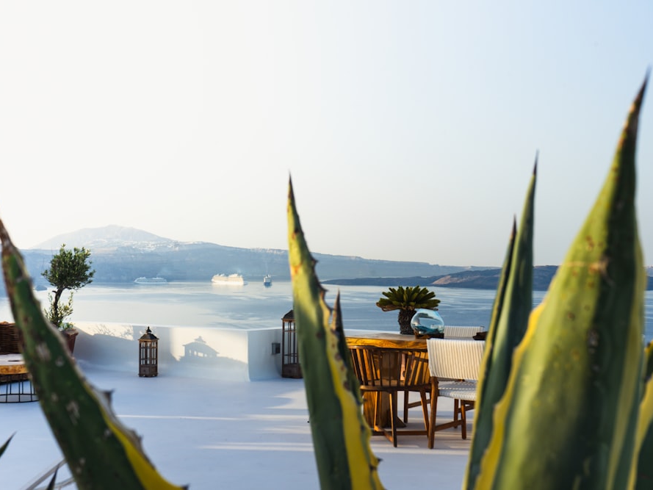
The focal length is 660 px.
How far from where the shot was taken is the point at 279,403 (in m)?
5.74

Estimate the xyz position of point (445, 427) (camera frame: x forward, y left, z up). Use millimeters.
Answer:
(4687, -840, -1292)

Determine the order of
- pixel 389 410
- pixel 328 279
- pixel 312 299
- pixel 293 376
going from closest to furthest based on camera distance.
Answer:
pixel 312 299, pixel 389 410, pixel 293 376, pixel 328 279

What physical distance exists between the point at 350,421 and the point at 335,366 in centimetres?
3

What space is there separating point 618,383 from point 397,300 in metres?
4.64

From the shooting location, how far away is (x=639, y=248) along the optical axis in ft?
0.73

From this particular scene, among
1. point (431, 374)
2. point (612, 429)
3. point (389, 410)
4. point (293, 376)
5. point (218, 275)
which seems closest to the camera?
point (612, 429)

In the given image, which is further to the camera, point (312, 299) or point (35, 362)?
point (312, 299)

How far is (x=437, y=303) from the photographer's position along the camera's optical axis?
4.79 meters

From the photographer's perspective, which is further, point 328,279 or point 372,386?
point 328,279

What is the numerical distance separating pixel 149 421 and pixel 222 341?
2102mm

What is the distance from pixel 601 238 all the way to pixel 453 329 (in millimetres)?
5314

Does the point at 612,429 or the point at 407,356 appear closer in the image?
the point at 612,429

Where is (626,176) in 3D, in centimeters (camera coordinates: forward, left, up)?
(21, -9, 2)

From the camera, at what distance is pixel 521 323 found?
387 mm

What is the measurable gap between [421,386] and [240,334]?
298 centimetres

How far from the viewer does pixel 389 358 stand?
4.57 metres

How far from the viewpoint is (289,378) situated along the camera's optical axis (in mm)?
7044

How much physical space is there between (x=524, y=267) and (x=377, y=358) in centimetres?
423

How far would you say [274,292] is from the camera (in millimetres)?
26149

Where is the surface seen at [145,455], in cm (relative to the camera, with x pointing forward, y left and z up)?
(30, 8, -10)

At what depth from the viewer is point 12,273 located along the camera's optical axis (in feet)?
0.89

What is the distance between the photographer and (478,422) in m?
0.37
